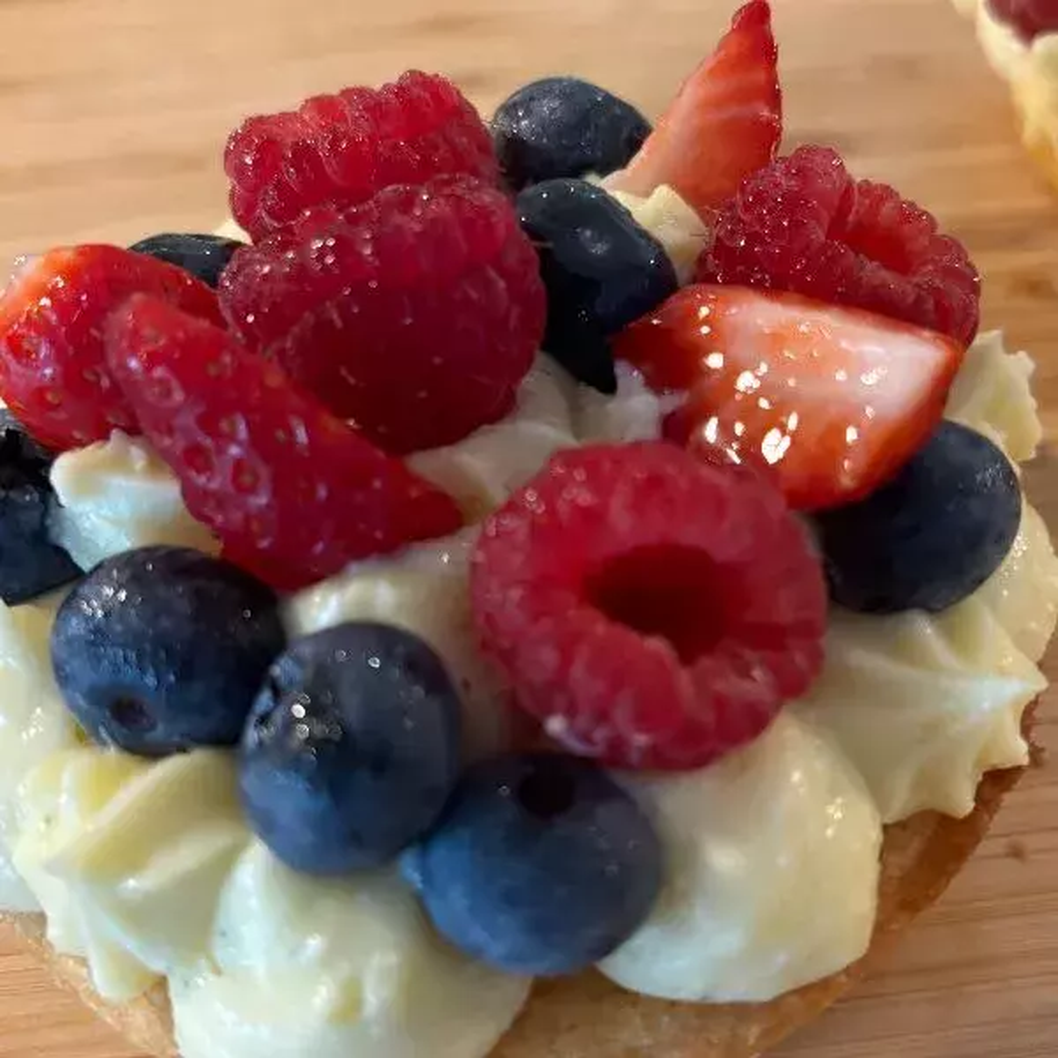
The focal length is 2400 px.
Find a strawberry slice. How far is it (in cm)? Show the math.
Position in the image: (796, 387)
Endpoints: (619, 344), (937, 422)
Size in the image = √((937 − 619)² + (422 − 344)²) = 327 px
True size ≈ 2.1 cm
Distance = focal length × true size / size in the image = 2400 × 2.1 / 327 = 15.4 cm
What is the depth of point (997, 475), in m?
0.15
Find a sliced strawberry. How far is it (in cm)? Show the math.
Position in the image: (263, 452)
Endpoints: (108, 328), (390, 551)
Size in the image = √((390 − 108)² + (551 − 328)²) = 360 px
True size ≈ 2.1 cm
Distance = focal length × true size / size in the image = 2400 × 2.1 / 360 = 14.0 cm
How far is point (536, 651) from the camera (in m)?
0.13
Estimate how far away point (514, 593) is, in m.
0.14
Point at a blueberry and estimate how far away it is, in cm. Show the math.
Position in the image: (538, 864)
Endpoints: (406, 871), (660, 857)
Size in the image = √((660 − 406)² + (871 − 857)²) = 254 px
True size ≈ 1.5 cm
Distance = focal length × true size / size in the image = 2400 × 1.5 / 254 = 14.2 cm
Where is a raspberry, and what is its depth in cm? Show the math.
Position in the image: (648, 605)
Endpoints: (478, 549), (820, 658)
Size in the image = √((820 − 478)² + (658 − 549)²) = 359 px
True size ≈ 2.0 cm
Distance = focal length × true size / size in the image = 2400 × 2.0 / 359 = 13.4 cm
